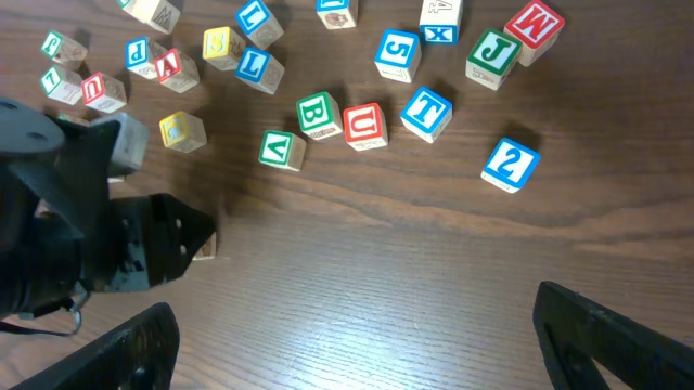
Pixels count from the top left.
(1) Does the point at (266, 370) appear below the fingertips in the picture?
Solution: Yes.
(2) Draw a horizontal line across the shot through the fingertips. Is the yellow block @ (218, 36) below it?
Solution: No.
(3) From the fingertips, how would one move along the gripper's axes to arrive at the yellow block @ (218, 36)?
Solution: I'd say 12.5 cm to the left, 6.9 cm up and 30.5 cm forward.
